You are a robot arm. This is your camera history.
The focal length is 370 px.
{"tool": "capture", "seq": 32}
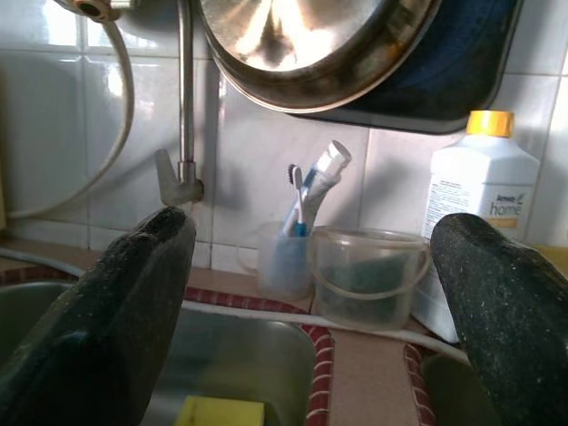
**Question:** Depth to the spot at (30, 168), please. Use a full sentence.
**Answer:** From the viewpoint of this photo, the spot at (30, 168) is 51.8 centimetres away.

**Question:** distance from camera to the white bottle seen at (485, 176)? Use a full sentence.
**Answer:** The camera sees the white bottle seen at (485, 176) at a depth of 32.3 centimetres.

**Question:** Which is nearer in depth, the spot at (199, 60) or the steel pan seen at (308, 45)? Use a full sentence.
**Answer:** Between the steel pan seen at (308, 45) and the spot at (199, 60), the nearer to the camera turns out to be the steel pan seen at (308, 45).

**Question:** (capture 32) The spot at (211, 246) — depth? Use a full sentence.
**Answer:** The spot at (211, 246) sits 49.6 centimetres from the camera.

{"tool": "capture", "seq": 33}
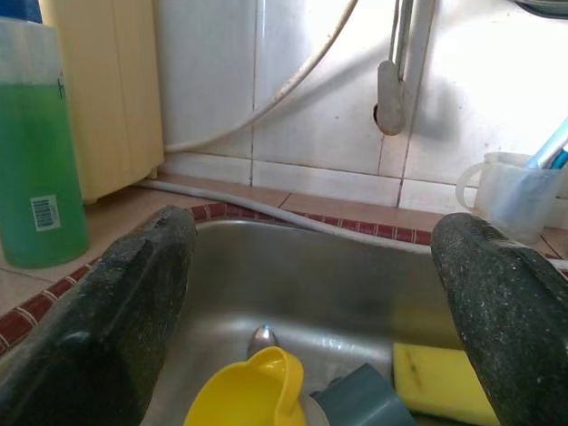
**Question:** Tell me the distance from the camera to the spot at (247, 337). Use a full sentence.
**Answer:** The spot at (247, 337) lies at roughly 42.1 centimetres from the camera.

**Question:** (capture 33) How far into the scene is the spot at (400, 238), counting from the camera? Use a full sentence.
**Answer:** The image puts the spot at (400, 238) at a depth of 37.4 centimetres.

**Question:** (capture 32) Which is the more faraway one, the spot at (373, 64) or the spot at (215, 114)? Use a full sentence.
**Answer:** Given the spot at (373, 64) and the spot at (215, 114), the farther one from the lens is the spot at (215, 114).

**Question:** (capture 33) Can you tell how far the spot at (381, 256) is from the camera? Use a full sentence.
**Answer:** The camera sees the spot at (381, 256) at a depth of 37.4 centimetres.

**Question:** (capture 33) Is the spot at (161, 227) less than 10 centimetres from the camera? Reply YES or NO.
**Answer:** YES

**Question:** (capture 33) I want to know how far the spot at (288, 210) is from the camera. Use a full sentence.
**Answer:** The distance between the lens and the spot at (288, 210) is 41.7 centimetres.

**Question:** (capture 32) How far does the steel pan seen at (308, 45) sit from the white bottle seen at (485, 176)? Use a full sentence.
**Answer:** The white bottle seen at (485, 176) and the steel pan seen at (308, 45) sit about 20.1 centimetres from each other.

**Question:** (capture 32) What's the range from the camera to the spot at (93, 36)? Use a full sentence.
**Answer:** The spot at (93, 36) is at a depth of 46.9 centimetres.

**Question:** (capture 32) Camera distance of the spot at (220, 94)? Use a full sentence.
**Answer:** The camera's distance to the spot at (220, 94) comes out to 45.1 centimetres.

